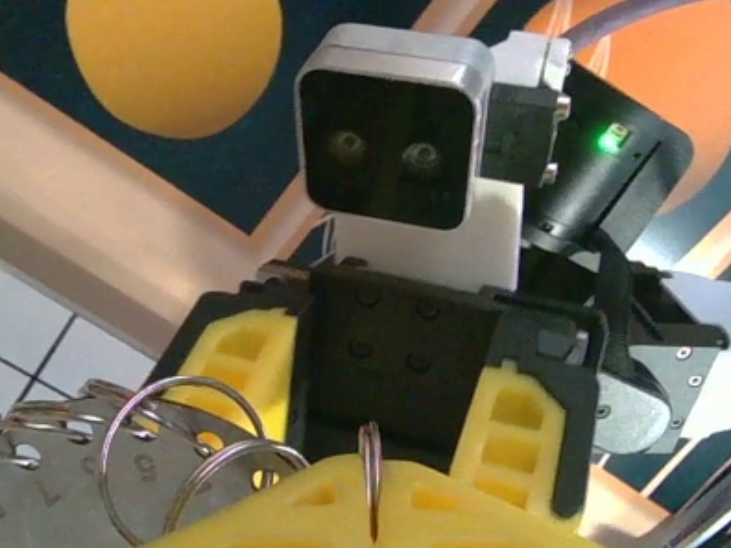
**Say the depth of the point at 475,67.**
6.3 inches.

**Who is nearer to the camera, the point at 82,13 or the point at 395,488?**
The point at 395,488.

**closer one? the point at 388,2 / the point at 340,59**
The point at 340,59.

